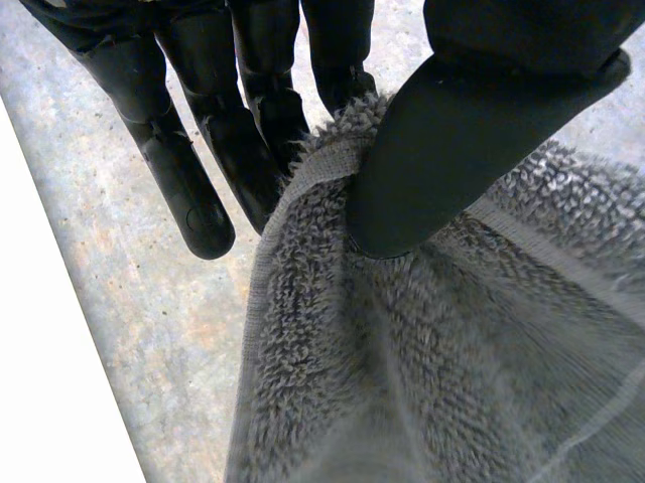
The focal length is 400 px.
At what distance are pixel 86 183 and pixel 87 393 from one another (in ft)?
1.168

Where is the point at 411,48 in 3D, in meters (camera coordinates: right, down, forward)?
(0.168, -0.373, 0.747)

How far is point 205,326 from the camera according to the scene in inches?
26.18

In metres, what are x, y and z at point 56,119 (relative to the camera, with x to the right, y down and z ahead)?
(-0.483, -0.228, 0.710)

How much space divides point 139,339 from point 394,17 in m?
0.751

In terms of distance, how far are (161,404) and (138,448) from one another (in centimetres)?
7.7

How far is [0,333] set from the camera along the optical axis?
56.0cm

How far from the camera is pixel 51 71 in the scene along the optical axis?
2.370ft

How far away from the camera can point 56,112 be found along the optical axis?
712 millimetres

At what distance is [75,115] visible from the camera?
2.336ft

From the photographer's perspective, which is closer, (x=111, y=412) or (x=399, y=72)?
(x=111, y=412)

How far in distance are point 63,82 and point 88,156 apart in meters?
0.153

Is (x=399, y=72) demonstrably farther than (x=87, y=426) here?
Yes

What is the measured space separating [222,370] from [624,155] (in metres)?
0.823

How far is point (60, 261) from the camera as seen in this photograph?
26.26 inches

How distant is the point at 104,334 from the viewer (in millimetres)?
660

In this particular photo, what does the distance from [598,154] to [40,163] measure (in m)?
1.012

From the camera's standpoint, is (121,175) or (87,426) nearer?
(87,426)

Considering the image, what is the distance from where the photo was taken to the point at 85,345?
64.4cm

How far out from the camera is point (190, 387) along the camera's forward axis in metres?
0.650

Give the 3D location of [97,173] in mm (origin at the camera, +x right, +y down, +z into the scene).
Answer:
(-402, -127, 698)
